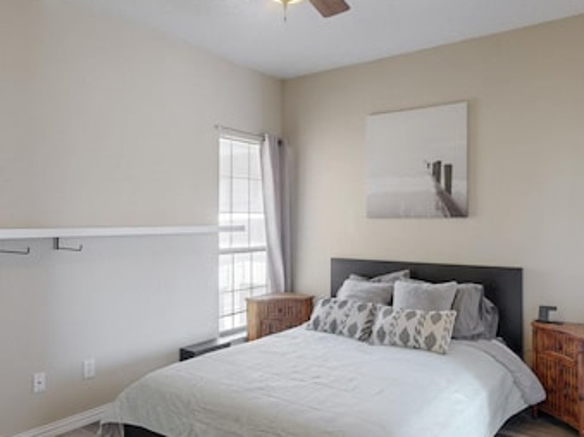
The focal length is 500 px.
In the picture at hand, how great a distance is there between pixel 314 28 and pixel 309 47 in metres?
0.39

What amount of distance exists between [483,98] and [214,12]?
210 centimetres

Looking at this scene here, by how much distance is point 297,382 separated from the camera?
254 centimetres

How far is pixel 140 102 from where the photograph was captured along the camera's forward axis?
142 inches

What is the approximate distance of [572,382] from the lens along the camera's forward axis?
3106 mm

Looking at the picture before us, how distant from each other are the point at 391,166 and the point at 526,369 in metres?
1.84

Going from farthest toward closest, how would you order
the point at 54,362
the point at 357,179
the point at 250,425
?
the point at 357,179
the point at 54,362
the point at 250,425

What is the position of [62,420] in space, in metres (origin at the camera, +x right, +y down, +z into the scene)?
(-1.46, 1.29, 3.12)

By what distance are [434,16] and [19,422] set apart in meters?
3.70

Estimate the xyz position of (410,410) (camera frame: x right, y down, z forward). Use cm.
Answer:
(52, 85, 223)

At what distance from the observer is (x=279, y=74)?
189 inches

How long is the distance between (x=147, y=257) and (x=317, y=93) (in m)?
2.25

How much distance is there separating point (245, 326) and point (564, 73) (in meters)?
3.25

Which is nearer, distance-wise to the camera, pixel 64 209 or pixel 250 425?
pixel 250 425

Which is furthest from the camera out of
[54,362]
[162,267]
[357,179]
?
[357,179]

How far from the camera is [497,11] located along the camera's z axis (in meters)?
3.37

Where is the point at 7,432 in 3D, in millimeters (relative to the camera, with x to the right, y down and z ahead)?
(-1661, 1250, 2855)

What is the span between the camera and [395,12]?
11.1ft

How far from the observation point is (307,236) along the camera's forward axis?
482cm

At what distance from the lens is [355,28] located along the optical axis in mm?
3645

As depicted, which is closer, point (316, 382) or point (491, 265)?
point (316, 382)

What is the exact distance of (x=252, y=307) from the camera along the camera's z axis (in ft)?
14.2
